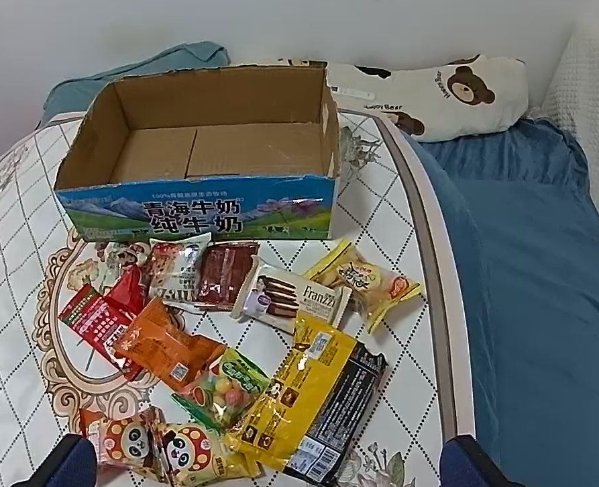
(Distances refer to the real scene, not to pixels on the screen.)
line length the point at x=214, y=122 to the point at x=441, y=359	20.2 in
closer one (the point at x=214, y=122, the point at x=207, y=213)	The point at x=207, y=213
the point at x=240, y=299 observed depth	19.0 in
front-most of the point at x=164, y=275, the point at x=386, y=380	The point at x=386, y=380
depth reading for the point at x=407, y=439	15.6 in
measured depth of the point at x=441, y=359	17.6 in
